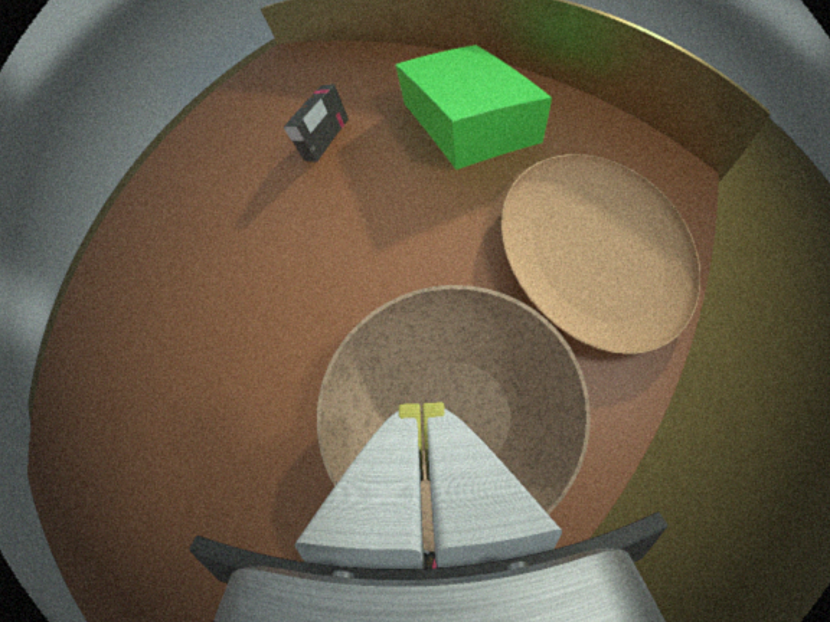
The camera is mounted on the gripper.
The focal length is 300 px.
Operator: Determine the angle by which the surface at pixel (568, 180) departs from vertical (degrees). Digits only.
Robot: 68
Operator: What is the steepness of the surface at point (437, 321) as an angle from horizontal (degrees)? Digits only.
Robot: 58
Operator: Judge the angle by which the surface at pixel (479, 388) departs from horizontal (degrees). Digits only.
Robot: 0
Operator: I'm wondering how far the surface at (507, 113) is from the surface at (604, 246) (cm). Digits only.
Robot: 17.1
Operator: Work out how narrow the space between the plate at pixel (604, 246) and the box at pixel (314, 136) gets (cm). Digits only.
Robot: 25.5
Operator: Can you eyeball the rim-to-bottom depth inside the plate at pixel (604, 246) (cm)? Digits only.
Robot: 2.4
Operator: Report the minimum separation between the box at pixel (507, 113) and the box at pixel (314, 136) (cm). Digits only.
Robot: 8.6
